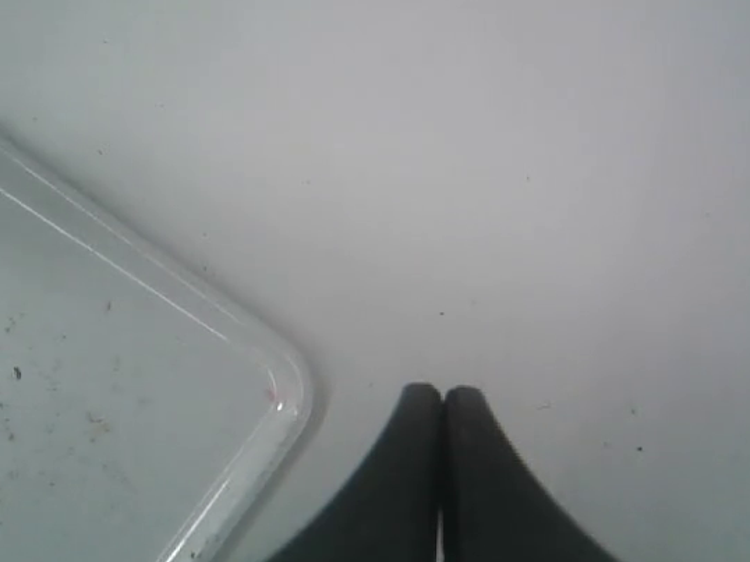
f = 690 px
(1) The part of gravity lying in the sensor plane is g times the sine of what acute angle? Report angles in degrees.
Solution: 16 degrees.
